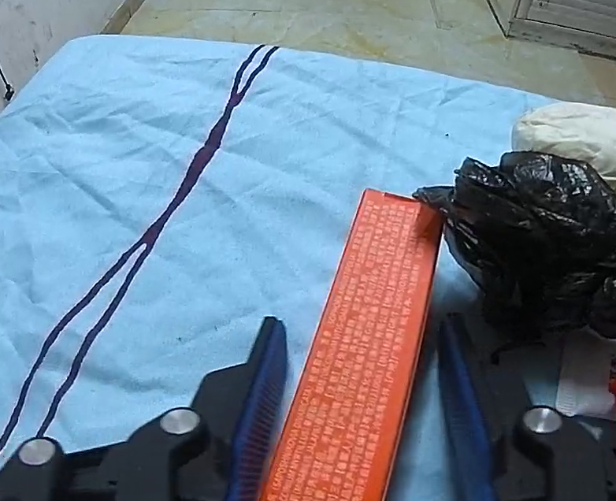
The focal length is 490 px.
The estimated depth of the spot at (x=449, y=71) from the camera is 1464 millimetres.
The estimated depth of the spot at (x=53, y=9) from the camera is 1137 millimetres.
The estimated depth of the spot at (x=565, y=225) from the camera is 105 millimetres.
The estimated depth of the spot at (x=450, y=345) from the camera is 109 millimetres.
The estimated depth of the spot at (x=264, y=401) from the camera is 102 millimetres.
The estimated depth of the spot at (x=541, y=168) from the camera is 116 millimetres.
